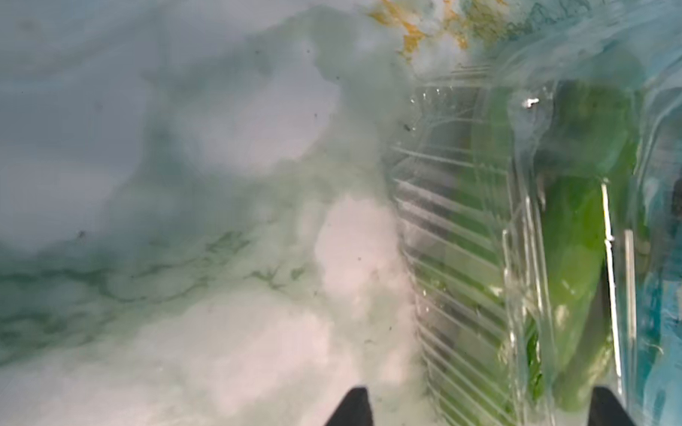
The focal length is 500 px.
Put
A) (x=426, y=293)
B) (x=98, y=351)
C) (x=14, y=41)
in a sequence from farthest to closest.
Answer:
(x=426, y=293)
(x=98, y=351)
(x=14, y=41)

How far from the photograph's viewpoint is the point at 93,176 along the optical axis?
11.2 centimetres

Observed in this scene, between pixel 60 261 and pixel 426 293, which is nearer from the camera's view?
pixel 60 261

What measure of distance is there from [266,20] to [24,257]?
6.3cm

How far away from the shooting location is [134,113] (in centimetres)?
11.3

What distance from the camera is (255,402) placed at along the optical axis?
144mm

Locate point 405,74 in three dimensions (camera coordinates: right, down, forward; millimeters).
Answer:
(19, -39, 148)

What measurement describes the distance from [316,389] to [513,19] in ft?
0.427

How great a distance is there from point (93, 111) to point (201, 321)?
4.9cm

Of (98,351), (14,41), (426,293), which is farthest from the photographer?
(426,293)

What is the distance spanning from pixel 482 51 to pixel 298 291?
0.093m

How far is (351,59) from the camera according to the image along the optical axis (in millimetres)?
137

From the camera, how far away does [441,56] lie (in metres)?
0.154

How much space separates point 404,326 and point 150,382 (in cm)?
7.3

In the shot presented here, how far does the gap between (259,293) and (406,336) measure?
55mm

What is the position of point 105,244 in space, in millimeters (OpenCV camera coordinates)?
(-44, 5, 116)

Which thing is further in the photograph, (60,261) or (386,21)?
(386,21)

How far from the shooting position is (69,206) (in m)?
0.111

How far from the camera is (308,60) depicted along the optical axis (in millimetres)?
130

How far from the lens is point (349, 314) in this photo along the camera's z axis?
0.155 metres

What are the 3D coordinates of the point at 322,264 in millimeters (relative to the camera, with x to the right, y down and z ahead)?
(-4, 12, 146)

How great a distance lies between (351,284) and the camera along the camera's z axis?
15.3cm
